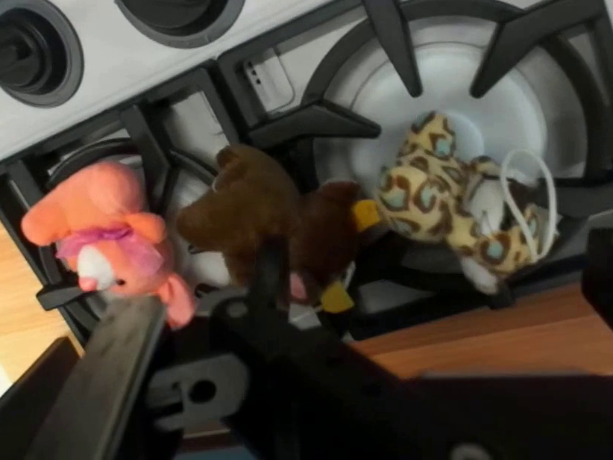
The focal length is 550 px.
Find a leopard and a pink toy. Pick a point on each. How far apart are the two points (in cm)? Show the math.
Leopard: pixel (424, 198), depth ≈ 17.6 cm
Pink toy: pixel (112, 216), depth ≈ 22.4 cm
Gap across the image ≈ 12.1 cm
Depth gap = 22.4 - 17.6 = 4.8 cm
Distance = √(gap across the image² + depth gap²) = √(12.1² + 4.8²) = 13.0 cm
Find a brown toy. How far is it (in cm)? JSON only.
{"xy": [253, 198], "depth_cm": 19.3}
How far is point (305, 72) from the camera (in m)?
0.217
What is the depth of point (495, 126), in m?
0.203
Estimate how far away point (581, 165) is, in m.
0.204
